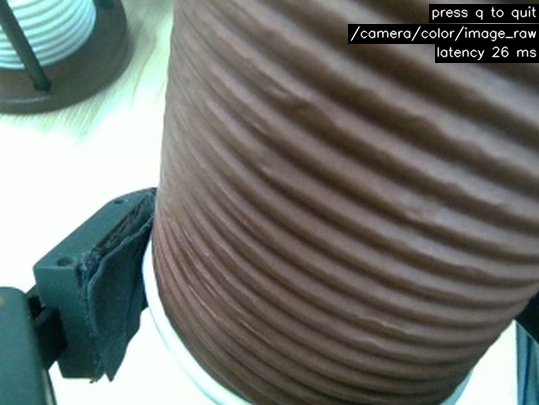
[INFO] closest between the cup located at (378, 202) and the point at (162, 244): The cup located at (378, 202).
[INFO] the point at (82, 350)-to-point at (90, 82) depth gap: 0.128 meters.
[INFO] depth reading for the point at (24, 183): 0.183 meters.
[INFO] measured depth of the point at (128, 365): 0.164 meters.
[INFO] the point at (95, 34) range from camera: 0.206 meters.
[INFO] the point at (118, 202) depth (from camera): 0.090 meters.
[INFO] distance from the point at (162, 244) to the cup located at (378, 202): 0.043 meters.
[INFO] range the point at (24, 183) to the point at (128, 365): 0.103 meters.
